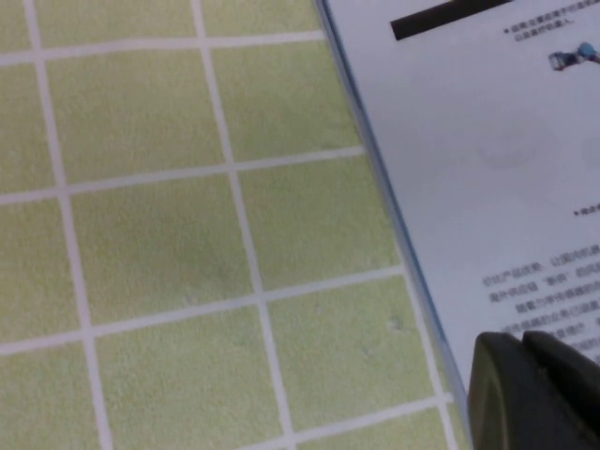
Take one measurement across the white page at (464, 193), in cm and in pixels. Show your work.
True size ≈ 14.8 cm
Endpoints: (464, 19), (464, 384)
Apparent size = 384 - 19 = 365 px
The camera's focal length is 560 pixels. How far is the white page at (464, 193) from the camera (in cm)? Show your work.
Distance = focal length · true size / apparent size = 560 · 14.8 / 365 = 22.7 cm
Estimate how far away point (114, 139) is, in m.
0.195
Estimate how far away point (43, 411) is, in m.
0.171
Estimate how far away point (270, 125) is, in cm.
20.9
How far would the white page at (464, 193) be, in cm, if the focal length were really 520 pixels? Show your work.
Distance = focal length · true size / apparent size = 520 · 14.8 / 365 = 21.1 cm
